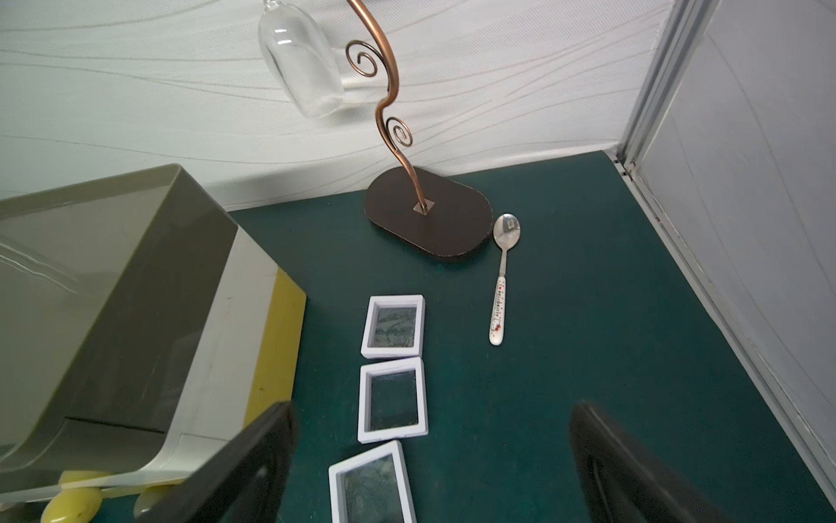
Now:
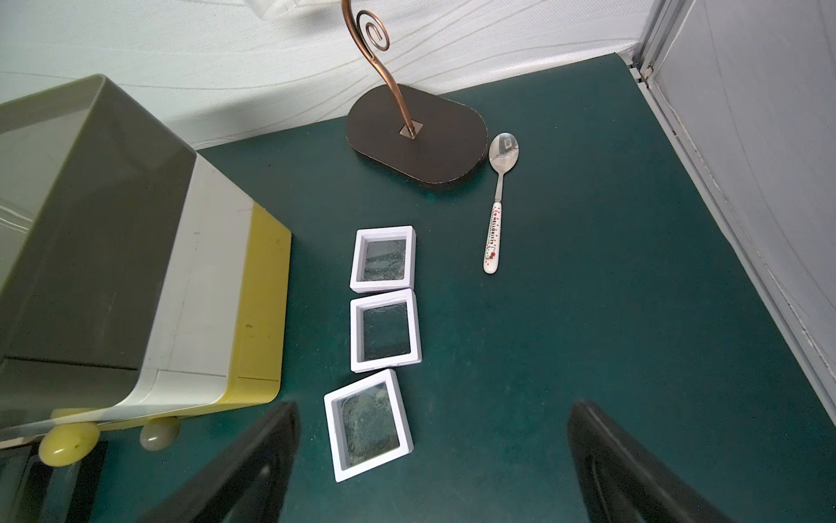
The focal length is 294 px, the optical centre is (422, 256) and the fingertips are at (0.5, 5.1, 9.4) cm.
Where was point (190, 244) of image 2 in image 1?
[223, 309]
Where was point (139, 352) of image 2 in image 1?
[169, 415]
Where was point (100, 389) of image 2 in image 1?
[131, 452]
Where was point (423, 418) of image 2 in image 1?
[429, 496]
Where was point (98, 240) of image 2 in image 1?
[154, 307]
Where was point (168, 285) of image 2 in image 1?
[200, 348]
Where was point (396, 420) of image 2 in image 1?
[402, 497]
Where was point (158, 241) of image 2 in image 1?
[198, 306]
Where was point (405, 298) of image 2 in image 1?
[414, 366]
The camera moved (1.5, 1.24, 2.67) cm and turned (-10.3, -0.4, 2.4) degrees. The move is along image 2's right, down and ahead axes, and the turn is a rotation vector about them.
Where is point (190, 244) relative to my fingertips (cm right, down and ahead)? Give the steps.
In image 1: (223, 309)
Lens distortion: small
Corrected for the turn = (223, 309) rotated by (10.3, 0.4, -2.4) degrees = (231, 263)
Shift in x = 231 - 190 = 41 px
Pixels from centre = 231 - 422 = -191 px
Depth = (focal length * move right - pixels from centre * move ahead) / shift = (294 * 1.5 - (-191) * 2.67) / 41 = (441 - (-509.97)) / 41 = 950.97 / 41 = 23.2 cm
Right of the camera ≈ -18.5 cm
Down from the camera ≈ -0.9 cm
From the fingertips = (right, down, depth) - fingertips = (-18.5, -0.9, 23.2) - (0.5, 5.1, 9.4) = (-19.0, -6.0, 13.8) cm
Would the fingertips close on that exact spot? no
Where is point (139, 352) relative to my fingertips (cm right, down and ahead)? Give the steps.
In image 1: (169, 415)
Lens distortion: small
Corrected for the turn = (169, 415) rotated by (10.3, 0.4, -2.4) degrees = (197, 361)
Shift in x = 197 - 139 = 58 px
Pixels from centre = 197 - 422 = -225 px
Depth = (focal length * move right - pixels from centre * move ahead) / shift = (294 * 1.5 - (-225) * 2.67) / 58 = (441 - (-600.75)) / 58 = 1041.75 / 58 = 18.0 cm
Right of the camera ≈ -17.5 cm
Down from the camera ≈ 5.5 cm
From the fingertips = (right, down, depth) - fingertips = (-17.5, 5.5, 18.0) - (0.5, 5.1, 9.4) = (-18.0, 0.4, 8.6) cm
Would the fingertips close on that exact spot? no
